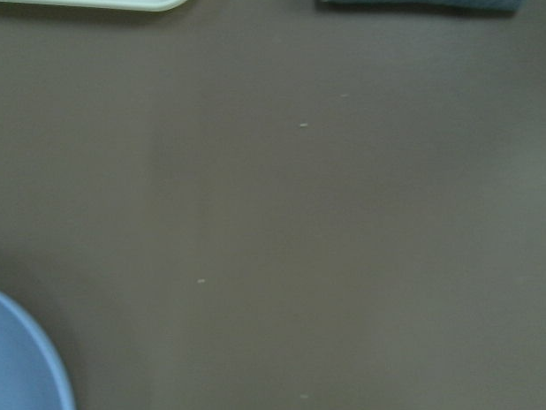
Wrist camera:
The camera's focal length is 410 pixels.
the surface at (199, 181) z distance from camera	27.5 centimetres
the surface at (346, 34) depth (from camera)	26.1 centimetres
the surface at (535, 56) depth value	24.6 centimetres
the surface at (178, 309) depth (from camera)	27.8 centimetres
